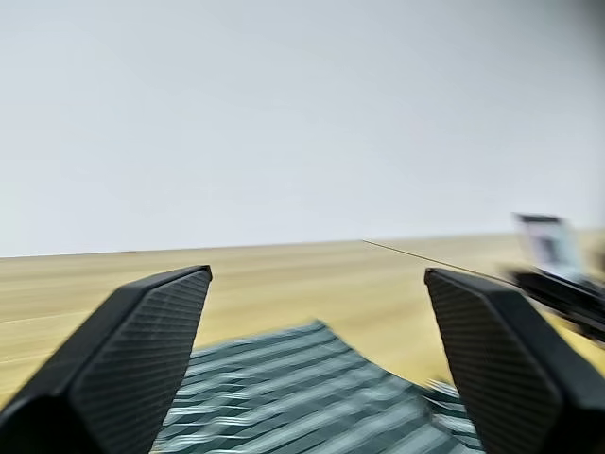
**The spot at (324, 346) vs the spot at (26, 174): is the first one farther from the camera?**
No.

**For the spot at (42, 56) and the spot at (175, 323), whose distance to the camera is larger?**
spot at (42, 56)

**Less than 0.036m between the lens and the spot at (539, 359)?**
No.

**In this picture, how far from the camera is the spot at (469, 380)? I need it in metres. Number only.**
0.072

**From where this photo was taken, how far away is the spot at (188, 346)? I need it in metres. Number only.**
0.085

